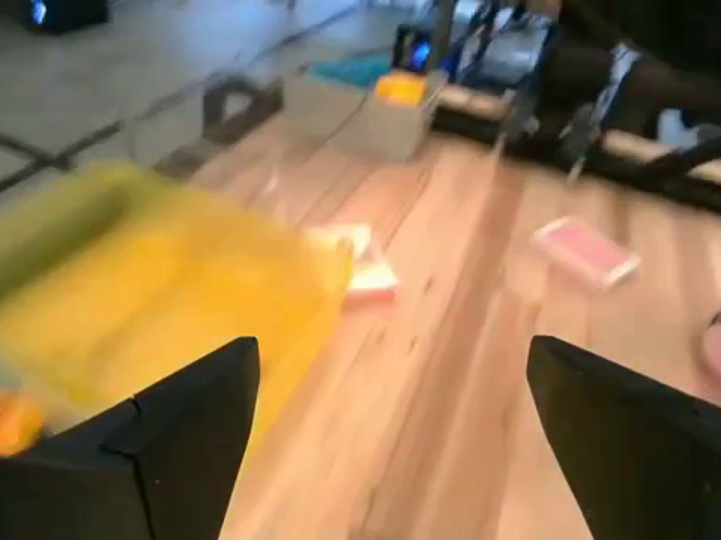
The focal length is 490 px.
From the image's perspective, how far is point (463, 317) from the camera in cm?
43.1

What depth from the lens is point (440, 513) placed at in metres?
0.299

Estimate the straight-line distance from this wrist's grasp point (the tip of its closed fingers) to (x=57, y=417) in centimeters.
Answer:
24.9

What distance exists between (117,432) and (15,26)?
408.7cm

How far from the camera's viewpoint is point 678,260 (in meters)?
0.541

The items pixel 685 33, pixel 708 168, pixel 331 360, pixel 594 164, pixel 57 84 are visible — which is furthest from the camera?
pixel 57 84

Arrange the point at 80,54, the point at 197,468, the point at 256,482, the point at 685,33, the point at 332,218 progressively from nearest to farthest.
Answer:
the point at 197,468 → the point at 685,33 → the point at 256,482 → the point at 332,218 → the point at 80,54

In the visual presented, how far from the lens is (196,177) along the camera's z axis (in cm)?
54.0

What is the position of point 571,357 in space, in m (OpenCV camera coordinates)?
(0.040, 0.017, 0.093)

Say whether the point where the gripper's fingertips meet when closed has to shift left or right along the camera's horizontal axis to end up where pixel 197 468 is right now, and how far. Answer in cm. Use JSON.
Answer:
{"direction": "left", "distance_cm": 3.4}

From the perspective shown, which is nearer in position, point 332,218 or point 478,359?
point 478,359

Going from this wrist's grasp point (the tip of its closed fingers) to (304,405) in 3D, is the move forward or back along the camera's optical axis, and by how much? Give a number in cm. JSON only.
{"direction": "forward", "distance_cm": 23.4}

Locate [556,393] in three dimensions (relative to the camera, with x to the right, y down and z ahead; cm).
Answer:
(3.8, 2.4, 9.5)

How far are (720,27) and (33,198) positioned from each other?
0.432 m

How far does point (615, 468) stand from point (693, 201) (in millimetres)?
691

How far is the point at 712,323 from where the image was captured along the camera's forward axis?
0.424 metres

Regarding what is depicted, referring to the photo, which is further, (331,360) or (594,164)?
(594,164)

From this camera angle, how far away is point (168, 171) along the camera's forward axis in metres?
0.539

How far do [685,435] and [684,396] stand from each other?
0.56 inches

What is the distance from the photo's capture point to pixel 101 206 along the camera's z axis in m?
0.433

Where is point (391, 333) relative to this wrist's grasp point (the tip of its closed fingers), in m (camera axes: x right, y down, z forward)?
(0.016, 0.033, 0.296)

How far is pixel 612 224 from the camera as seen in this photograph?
1.908 feet

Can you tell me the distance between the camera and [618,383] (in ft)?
0.263

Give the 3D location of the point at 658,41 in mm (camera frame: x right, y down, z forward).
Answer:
(104, -80, 169)

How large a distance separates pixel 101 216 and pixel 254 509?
0.298 m

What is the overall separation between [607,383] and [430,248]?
0.423m

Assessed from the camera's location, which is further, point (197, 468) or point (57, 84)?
point (57, 84)
